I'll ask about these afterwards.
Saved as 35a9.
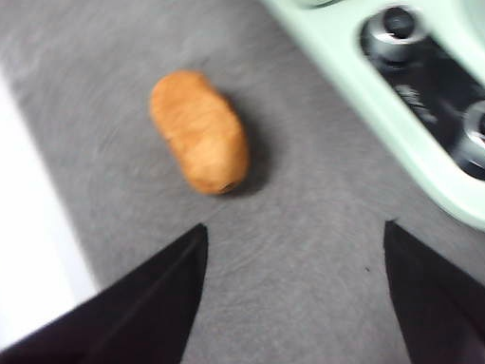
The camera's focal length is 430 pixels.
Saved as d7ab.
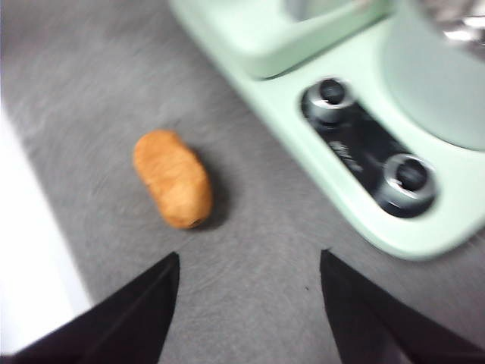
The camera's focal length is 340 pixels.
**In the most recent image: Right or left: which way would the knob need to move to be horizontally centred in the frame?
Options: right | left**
left

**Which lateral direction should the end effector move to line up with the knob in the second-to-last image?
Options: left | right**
right

